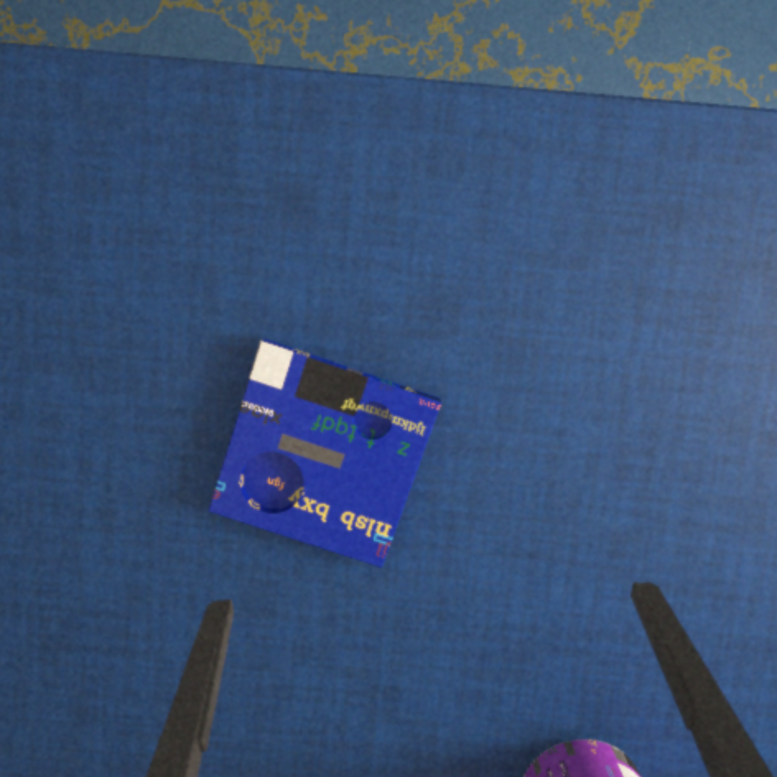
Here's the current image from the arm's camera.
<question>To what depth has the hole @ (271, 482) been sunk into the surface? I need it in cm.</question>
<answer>0.7</answer>
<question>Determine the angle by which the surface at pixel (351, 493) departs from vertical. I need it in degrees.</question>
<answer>90</answer>
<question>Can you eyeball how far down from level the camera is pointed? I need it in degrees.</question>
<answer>80</answer>
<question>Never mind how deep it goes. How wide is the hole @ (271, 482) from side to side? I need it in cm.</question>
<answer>3.1</answer>
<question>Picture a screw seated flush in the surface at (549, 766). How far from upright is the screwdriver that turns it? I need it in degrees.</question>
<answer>90</answer>
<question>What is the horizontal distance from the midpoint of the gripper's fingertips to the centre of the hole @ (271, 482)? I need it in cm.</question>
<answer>7.5</answer>
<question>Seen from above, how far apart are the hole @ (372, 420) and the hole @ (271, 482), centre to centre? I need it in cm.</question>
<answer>5.8</answer>
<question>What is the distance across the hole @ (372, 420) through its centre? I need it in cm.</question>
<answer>1.9</answer>
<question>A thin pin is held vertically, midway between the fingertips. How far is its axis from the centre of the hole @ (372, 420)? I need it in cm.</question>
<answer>1.9</answer>
